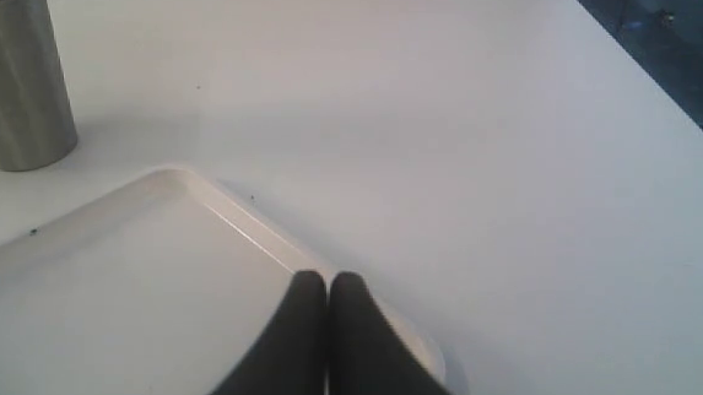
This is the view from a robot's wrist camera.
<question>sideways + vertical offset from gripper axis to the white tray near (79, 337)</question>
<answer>Left by 122 mm / down by 115 mm</answer>
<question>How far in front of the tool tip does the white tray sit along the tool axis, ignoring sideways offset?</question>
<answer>162 mm</answer>
